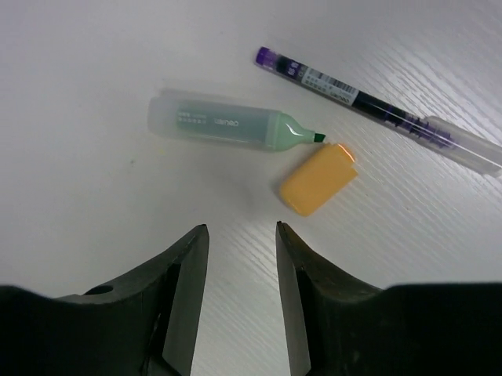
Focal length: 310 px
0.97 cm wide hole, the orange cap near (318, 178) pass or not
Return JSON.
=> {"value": false}
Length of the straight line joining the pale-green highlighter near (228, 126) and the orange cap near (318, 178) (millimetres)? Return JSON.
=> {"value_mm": 56}
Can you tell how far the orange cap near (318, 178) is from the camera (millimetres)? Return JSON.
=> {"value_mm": 166}
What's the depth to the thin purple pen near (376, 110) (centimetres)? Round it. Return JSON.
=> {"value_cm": 16}
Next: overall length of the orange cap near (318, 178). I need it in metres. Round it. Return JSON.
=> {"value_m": 0.05}
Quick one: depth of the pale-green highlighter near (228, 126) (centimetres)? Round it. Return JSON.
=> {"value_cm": 17}
